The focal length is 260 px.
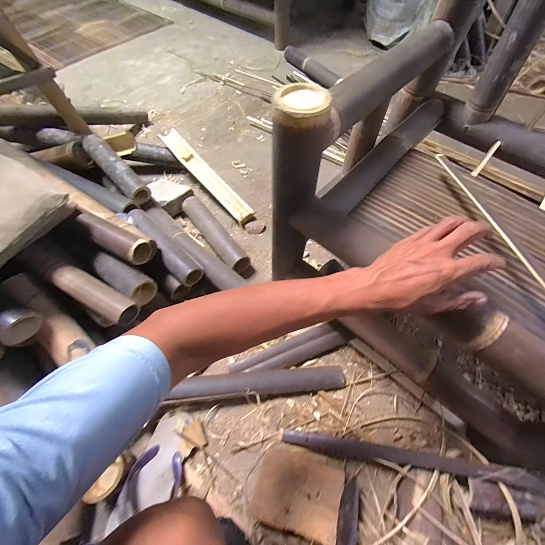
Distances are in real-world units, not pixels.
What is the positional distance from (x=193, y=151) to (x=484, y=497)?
1.128m

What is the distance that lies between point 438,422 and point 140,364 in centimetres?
64.5

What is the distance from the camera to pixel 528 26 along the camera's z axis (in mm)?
442

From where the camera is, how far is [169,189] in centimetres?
82.6

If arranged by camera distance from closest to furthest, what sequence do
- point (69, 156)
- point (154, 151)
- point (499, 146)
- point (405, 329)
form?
1. point (499, 146)
2. point (405, 329)
3. point (69, 156)
4. point (154, 151)

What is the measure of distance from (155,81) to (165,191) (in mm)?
823

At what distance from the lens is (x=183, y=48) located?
1408 millimetres

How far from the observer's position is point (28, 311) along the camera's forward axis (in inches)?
19.14

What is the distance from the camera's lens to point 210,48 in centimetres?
140.2

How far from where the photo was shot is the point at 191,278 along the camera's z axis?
0.651 metres

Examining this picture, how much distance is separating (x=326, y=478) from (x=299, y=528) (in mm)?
91

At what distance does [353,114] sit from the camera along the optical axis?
1.283ft

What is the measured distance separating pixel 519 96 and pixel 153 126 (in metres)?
1.687

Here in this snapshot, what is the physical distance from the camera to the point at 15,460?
0.147m

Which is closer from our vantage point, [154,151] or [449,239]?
[449,239]

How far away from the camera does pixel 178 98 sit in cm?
119.2

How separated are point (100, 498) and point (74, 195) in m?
0.611

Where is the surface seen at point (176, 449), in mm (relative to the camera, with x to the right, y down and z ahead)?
(-198, 364, 534)

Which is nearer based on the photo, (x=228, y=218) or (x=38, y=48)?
(x=228, y=218)

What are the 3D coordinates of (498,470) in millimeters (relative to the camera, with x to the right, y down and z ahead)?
(396, 347, 453)

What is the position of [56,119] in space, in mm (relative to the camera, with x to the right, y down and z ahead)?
(-753, -534, 902)

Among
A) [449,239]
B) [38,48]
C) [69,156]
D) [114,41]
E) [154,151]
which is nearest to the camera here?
[449,239]

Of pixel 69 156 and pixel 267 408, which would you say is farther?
pixel 69 156
